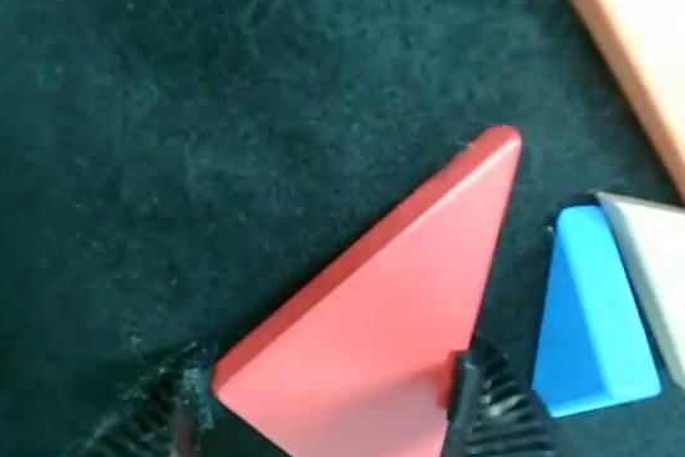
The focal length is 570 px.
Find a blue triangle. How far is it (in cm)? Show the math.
Pixel: (590, 314)
Edges: (560, 212), (602, 408)
Size in pixels = √((602 − 560)² + (408 − 212)²) = 200 px
Real size ≈ 4.1 cm
Depth = focal length × real size / size in pixels = 570 × 4.1 / 200 = 11.7 cm
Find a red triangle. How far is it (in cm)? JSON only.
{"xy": [381, 352], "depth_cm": 11.6}
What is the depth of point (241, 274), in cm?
11.7
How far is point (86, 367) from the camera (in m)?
0.124
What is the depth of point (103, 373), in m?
0.125
